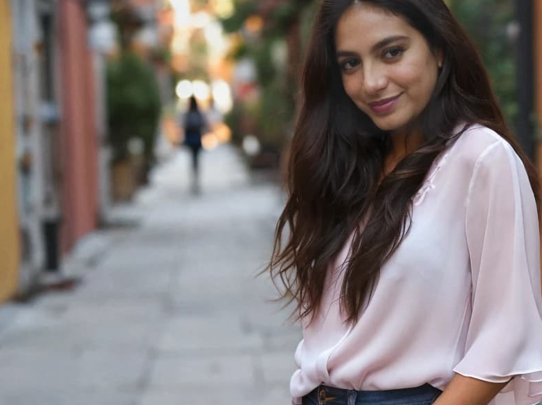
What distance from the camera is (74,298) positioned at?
9948mm

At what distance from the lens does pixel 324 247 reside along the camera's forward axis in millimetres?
2095

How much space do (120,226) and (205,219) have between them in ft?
4.47

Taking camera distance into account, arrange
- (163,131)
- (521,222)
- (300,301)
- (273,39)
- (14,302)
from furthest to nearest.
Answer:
(163,131) > (273,39) > (14,302) > (300,301) > (521,222)

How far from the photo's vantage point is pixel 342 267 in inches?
80.1

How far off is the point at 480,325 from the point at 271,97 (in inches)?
775

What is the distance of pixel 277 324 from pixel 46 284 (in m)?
2.72

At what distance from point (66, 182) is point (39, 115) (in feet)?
5.98

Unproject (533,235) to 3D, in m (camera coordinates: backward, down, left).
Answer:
(-1.82, 0.05, -0.43)

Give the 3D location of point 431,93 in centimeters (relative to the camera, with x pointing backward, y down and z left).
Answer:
(-200, -20, -29)

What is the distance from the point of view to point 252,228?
1529 centimetres

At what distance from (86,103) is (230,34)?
25.5ft

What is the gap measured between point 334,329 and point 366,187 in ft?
0.91

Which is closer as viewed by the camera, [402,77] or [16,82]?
[402,77]

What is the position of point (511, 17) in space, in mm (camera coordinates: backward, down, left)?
(-9536, -1596, -2080)

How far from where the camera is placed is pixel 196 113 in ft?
75.1

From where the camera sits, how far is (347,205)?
212 centimetres

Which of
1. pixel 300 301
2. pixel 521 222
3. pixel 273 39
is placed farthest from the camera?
pixel 273 39

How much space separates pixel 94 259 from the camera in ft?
41.3

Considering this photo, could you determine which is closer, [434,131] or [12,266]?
[434,131]

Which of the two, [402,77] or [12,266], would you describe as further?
[12,266]

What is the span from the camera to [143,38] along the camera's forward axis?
3366cm

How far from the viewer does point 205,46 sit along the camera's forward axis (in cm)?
7255
